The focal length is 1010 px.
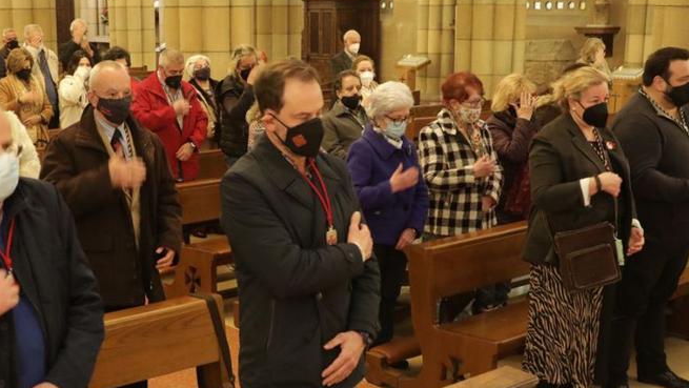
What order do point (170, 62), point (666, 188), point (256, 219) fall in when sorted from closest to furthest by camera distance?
point (256, 219)
point (666, 188)
point (170, 62)

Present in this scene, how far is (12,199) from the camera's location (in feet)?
8.04

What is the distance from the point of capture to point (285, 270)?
2.94 meters

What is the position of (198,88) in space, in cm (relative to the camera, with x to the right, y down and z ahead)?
(-120, -86, 826)

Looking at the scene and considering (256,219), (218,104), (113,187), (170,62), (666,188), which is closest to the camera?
(256,219)

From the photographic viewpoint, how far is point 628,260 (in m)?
5.20

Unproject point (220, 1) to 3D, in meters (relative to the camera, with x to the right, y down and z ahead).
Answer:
(-1.30, -2.01, 10.63)

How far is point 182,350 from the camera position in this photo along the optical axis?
4102 mm

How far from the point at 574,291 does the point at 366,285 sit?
1758mm

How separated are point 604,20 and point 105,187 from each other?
661 inches

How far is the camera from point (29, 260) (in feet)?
7.97

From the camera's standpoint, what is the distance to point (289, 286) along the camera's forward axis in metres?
2.96

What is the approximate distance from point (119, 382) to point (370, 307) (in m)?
1.22

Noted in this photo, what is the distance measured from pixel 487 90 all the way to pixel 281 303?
40.9ft

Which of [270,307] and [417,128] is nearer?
[270,307]

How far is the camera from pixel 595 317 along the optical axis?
193 inches

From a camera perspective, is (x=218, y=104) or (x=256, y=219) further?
(x=218, y=104)

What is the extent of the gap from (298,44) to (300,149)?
13.5m

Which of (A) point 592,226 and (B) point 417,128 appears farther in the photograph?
(B) point 417,128

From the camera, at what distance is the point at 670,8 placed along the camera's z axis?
6621 mm

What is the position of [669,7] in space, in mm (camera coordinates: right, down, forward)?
(2014, -1155, 6625)

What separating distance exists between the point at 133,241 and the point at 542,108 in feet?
9.94

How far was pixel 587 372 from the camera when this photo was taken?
4.82m
